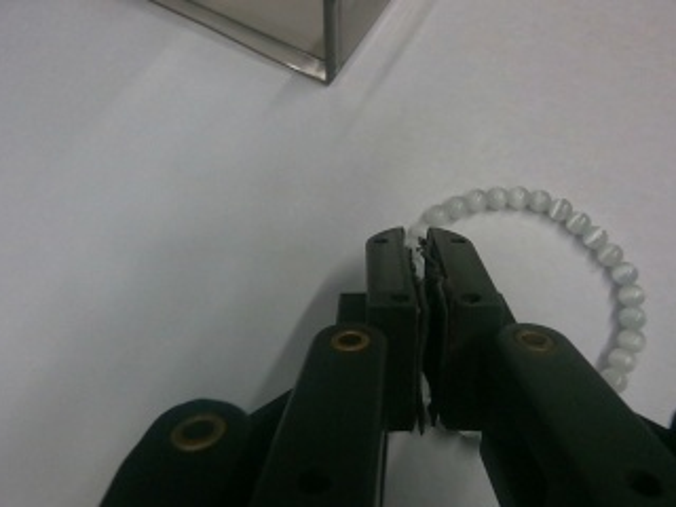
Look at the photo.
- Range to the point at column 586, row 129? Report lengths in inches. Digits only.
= 5.1
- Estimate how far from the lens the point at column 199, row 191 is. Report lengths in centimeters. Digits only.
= 12.6
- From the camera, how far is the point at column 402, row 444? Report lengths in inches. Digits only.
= 3.8
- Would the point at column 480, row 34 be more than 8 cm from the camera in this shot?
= Yes
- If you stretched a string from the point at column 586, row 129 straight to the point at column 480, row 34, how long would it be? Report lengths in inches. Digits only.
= 1.8
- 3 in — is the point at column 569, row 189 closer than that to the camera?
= No
